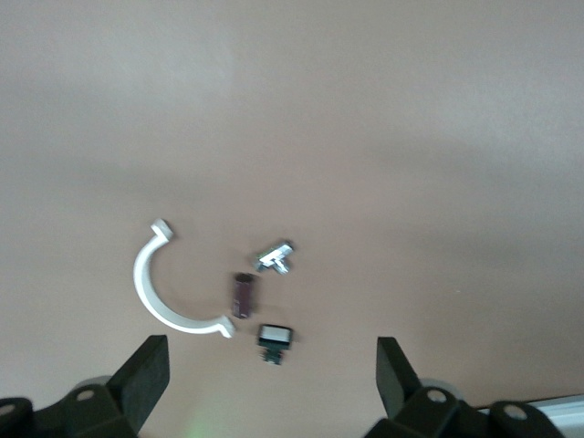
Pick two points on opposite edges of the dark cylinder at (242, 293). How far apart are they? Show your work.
True span ≈ 6.6 cm
Edge pixels: (241, 318), (244, 274)
Apparent span = sqrt((244 - 241)^2 + (318 - 274)^2) = 44 px
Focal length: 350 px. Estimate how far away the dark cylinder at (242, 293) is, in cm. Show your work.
Depth = focal length * true span / apparent span = 350 * 6.6 / 44 = 52.5 cm
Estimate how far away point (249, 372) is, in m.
0.577
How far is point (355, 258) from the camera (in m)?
0.501
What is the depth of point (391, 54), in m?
0.416
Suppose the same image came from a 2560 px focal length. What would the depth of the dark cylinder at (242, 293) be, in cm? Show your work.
Depth = focal length * true span / apparent span = 2560 * 6.6 / 44 = 384.0 cm
